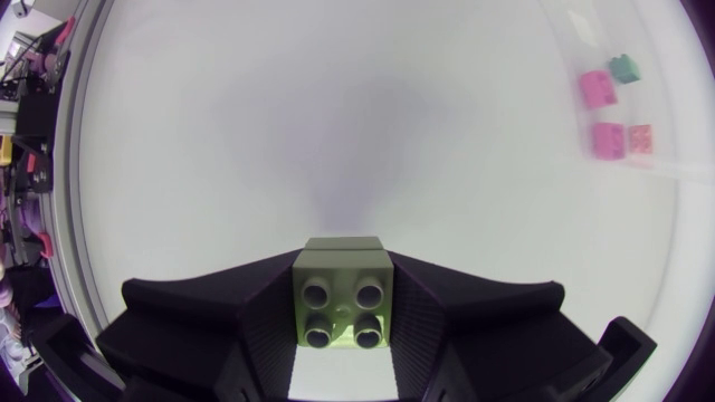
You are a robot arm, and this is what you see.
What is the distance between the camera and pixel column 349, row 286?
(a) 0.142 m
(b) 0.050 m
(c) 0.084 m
c

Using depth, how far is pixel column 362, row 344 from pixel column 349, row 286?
0.023 m

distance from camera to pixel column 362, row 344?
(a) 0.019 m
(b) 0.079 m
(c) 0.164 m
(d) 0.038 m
b

